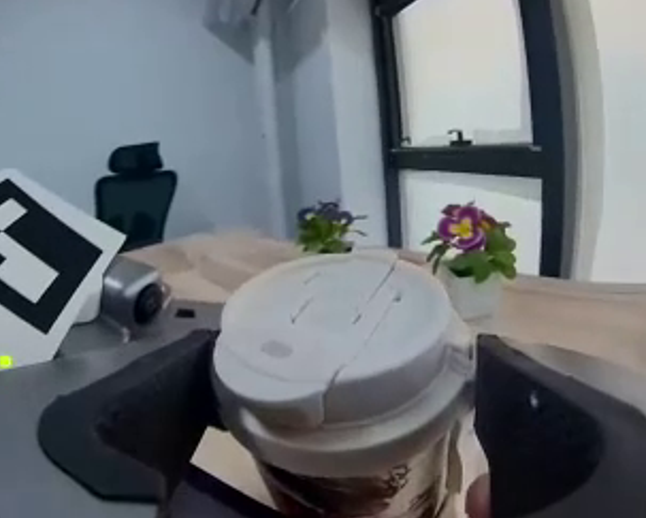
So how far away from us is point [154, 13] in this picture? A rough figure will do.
Approximately 174 centimetres.
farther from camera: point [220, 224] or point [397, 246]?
Point [220, 224].
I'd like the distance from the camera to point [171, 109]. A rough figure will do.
Approximately 202 centimetres.
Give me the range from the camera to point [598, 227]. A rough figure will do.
Approximately 76 centimetres.
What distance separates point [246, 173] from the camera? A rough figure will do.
Approximately 236 centimetres.
